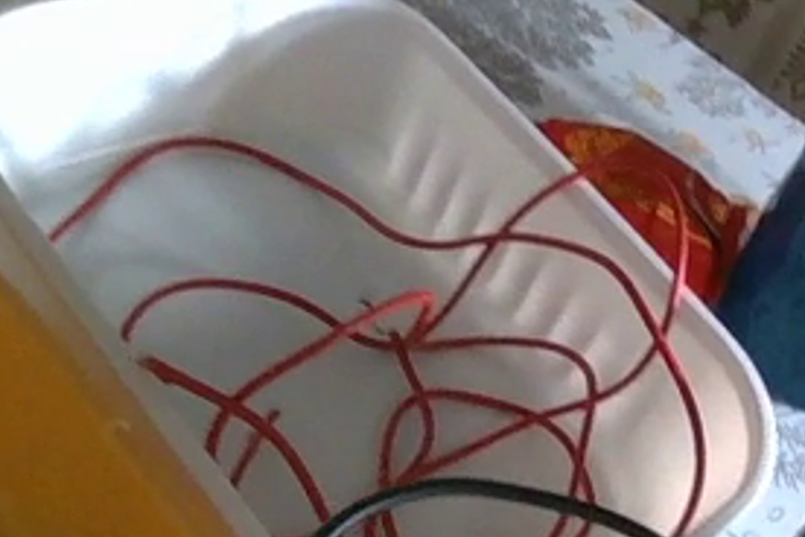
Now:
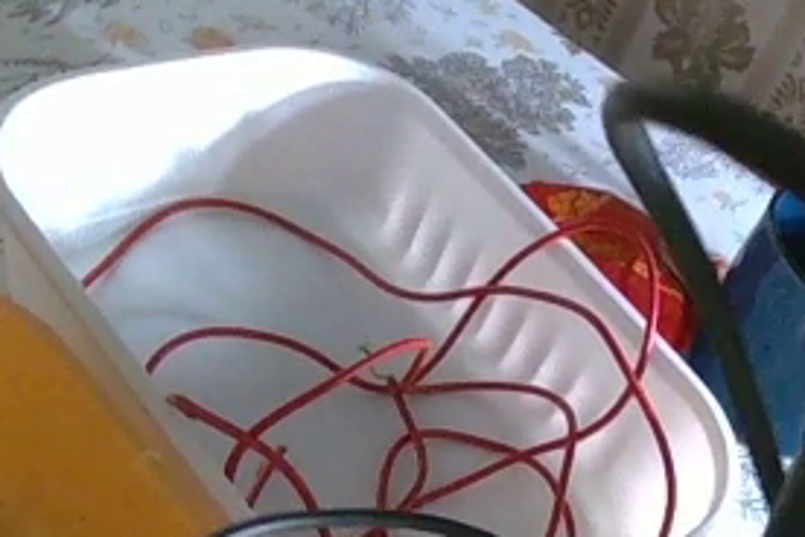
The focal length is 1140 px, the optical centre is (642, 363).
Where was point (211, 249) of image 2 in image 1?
[197, 193]
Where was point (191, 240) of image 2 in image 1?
[175, 183]
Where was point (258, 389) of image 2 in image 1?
[245, 348]
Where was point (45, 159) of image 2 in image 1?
[9, 91]
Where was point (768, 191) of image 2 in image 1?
[802, 130]
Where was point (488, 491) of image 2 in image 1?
[501, 458]
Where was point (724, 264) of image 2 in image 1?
[755, 209]
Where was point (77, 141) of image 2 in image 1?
[46, 73]
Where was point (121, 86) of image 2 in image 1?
[92, 11]
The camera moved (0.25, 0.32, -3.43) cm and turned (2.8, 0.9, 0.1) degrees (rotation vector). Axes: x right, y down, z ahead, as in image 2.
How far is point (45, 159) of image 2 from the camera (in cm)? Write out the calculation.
Same point in image 1: (9, 91)
Lens distortion: too large to triangulate
Depth: about 36.5 cm
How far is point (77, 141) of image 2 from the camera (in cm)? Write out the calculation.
Same point in image 1: (46, 73)
Lens distortion: small
With the camera's turn undone = (46, 73) rotated by (-2.8, -0.9, -0.1) degrees = (29, 131)
Parallax in x = 29 - 77 = -48 px
Pixels from centre = 29 - 642 = -613 px
Depth = (focal length * move right - pixels from centre * move ahead) / parallax = (1140 * 0.25 - (-613) * (-3.43)) / (-48) = (285 - 2102.59) / (-48) = -1817.59 / (-48) = 37.9 cm
